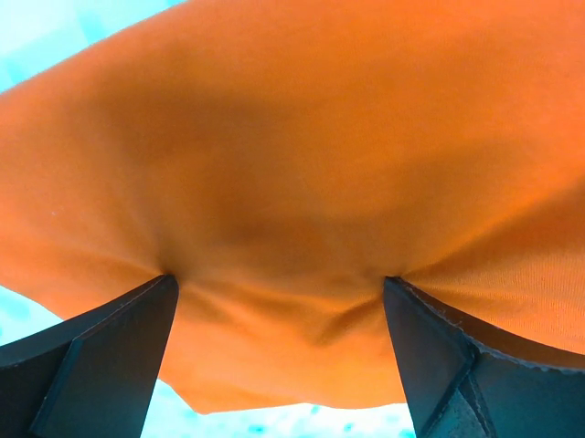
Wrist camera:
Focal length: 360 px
Of the orange cloth at <302, 136> and point <16, 390>, which lies nearer to the camera?
Answer: point <16, 390>
distance from point <212, 71> to the orange cloth at <302, 136> in meters?
Answer: about 0.03 m
need distance point <31, 402> to point <548, 190>
I need it in meters.
Answer: about 0.15 m
Report the depth value at point <332, 125>. I need it in meters.
Answer: about 0.11 m
I'm wondering how far point <97, 133> is from point <332, 125>. I need it in meters.
Answer: about 0.07 m
